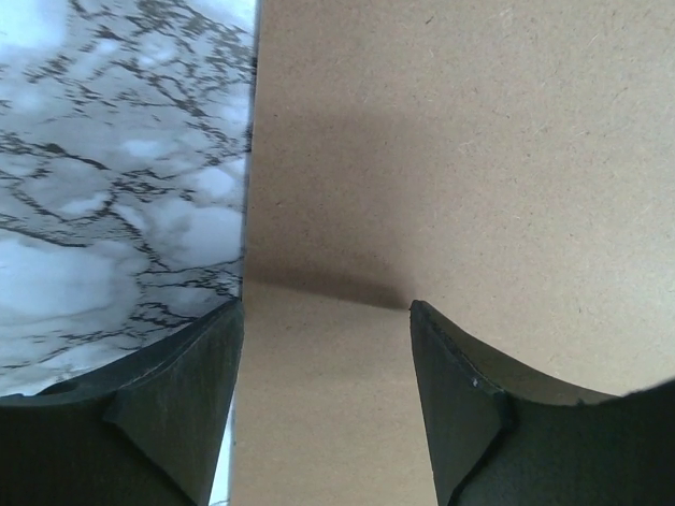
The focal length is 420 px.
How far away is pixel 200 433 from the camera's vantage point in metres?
0.107

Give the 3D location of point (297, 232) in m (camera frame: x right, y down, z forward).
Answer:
(-0.014, -0.007, 0.146)

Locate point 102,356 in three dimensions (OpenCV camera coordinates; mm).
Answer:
(-75, 33, 133)

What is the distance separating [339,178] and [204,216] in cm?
4.6

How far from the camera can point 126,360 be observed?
0.301 feet

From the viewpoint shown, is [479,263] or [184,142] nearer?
[184,142]

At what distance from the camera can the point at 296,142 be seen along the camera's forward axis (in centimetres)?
12.9

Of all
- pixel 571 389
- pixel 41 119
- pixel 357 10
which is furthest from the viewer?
pixel 357 10

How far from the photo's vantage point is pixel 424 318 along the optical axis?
4.88 inches

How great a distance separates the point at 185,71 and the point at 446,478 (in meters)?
0.118

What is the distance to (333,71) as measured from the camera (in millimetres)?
124

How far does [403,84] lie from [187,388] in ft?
0.362

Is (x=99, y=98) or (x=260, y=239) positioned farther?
(x=260, y=239)

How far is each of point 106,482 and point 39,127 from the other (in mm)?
79

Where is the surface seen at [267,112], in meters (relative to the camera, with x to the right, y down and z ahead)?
(-0.020, -0.040, 0.120)

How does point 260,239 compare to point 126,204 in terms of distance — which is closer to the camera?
point 126,204

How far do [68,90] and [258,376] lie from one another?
116 mm

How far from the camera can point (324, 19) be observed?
11.5 centimetres

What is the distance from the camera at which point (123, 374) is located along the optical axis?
8.3 centimetres

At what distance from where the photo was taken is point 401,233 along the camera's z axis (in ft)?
0.535

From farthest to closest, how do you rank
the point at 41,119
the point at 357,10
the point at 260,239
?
1. the point at 260,239
2. the point at 357,10
3. the point at 41,119

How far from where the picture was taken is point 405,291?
0.174 metres

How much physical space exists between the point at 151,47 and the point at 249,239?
0.061m
